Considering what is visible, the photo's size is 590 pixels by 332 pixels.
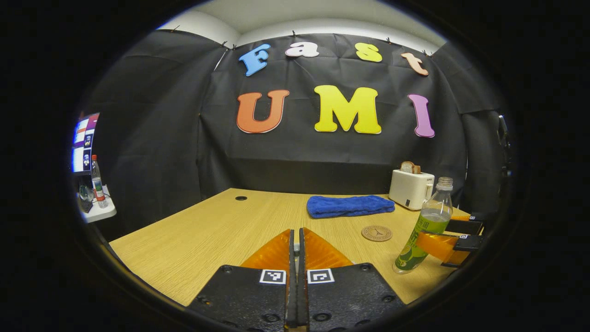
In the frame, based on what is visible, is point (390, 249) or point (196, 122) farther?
point (196, 122)

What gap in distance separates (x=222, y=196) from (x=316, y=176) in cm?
45.8

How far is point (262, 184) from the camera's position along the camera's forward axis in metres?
0.756

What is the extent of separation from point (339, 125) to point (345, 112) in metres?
0.089

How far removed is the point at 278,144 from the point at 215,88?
64.3 centimetres

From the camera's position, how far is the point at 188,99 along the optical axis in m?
0.632

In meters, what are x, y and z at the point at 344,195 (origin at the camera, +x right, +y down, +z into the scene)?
(0.246, 0.146, 0.685)

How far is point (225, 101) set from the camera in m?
0.749

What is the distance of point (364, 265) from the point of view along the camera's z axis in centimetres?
6.4

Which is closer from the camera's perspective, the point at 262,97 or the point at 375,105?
the point at 375,105

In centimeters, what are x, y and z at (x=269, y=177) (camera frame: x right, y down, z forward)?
(-12.5, 4.7, 74.0)

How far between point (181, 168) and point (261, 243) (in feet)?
2.301

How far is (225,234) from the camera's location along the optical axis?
1.028ft

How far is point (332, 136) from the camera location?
666 millimetres

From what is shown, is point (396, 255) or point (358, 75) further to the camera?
point (358, 75)

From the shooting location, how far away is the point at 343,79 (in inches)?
24.72

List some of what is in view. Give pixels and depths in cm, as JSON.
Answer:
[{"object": "round coaster", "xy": [377, 232], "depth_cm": 31.4}]

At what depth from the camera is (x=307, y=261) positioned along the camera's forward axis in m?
0.088
